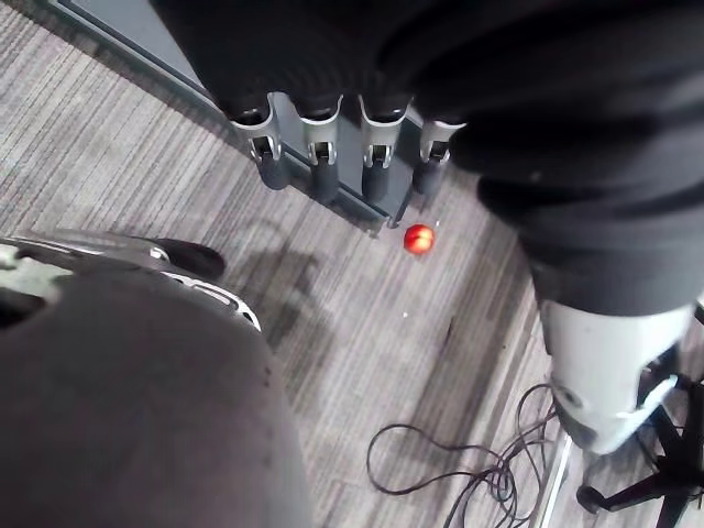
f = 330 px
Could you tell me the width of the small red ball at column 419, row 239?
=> It's about 5.9 cm across.
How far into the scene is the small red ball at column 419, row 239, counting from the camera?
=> That's 66.8 cm.
